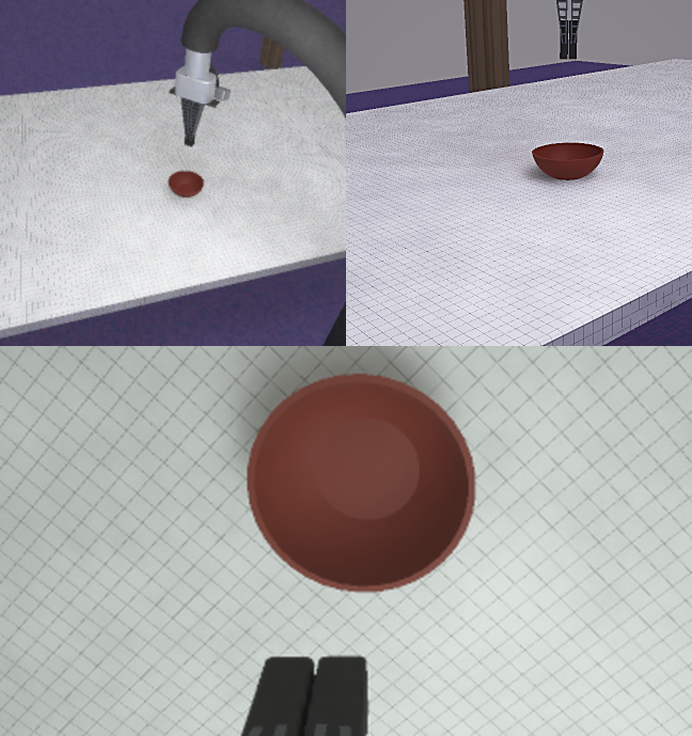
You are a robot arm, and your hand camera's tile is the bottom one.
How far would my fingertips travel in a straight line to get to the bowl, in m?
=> about 0.145 m
